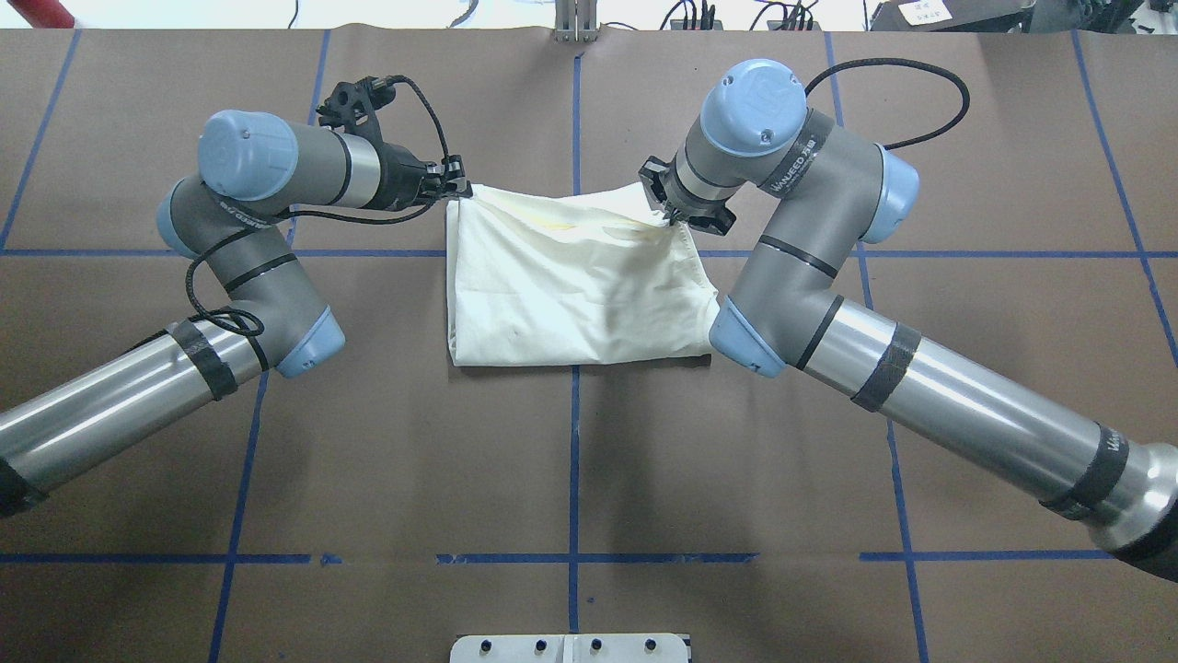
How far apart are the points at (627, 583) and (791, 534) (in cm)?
20.5
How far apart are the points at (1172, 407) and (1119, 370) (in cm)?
7.0
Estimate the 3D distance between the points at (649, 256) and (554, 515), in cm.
35.7
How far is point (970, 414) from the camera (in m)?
0.505
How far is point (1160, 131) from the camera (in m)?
0.979
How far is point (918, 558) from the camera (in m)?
0.763
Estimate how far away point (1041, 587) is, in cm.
75.4
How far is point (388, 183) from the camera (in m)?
0.684
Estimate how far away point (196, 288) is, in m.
0.884
